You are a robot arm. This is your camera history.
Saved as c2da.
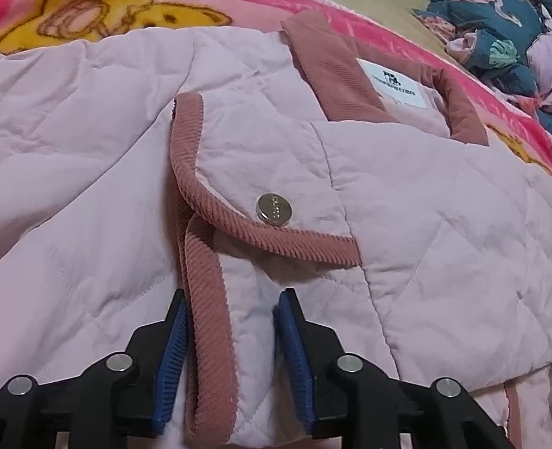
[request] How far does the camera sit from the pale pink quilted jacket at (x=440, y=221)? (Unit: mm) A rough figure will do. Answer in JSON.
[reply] {"estimate_mm": 156}
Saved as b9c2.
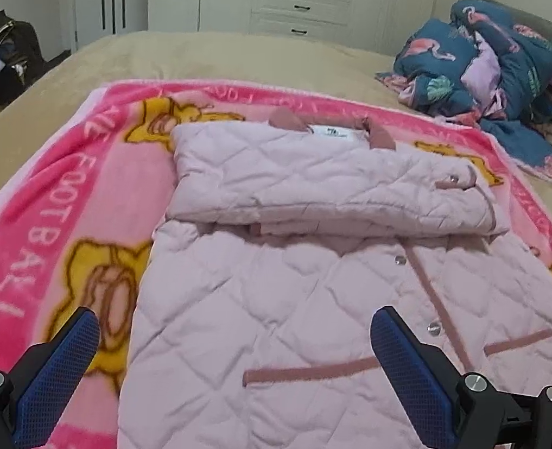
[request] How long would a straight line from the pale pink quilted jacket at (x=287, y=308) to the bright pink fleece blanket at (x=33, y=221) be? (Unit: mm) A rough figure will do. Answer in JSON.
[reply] {"estimate_mm": 326}
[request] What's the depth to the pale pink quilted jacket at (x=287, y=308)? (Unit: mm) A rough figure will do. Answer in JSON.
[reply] {"estimate_mm": 293}
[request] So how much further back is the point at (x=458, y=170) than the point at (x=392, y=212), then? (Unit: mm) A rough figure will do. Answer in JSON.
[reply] {"estimate_mm": 80}
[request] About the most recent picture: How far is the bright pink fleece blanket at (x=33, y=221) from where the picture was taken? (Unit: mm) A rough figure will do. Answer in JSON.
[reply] {"estimate_mm": 339}
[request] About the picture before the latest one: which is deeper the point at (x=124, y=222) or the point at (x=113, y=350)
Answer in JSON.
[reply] {"estimate": "point at (x=124, y=222)"}
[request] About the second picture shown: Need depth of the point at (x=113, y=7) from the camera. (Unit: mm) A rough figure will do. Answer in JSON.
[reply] {"estimate_mm": 2389}
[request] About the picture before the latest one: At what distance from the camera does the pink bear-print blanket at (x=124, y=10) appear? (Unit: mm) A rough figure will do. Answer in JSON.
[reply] {"estimate_mm": 250}
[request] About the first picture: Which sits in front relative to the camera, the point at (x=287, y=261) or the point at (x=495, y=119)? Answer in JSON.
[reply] {"estimate": "point at (x=287, y=261)"}
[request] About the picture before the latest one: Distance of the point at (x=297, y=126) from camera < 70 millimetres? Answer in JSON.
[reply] {"estimate": false}
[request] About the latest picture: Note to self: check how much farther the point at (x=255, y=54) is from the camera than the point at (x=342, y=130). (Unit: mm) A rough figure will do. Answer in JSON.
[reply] {"estimate_mm": 548}
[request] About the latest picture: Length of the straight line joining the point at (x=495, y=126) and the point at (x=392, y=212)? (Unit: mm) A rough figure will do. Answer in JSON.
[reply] {"estimate_mm": 822}
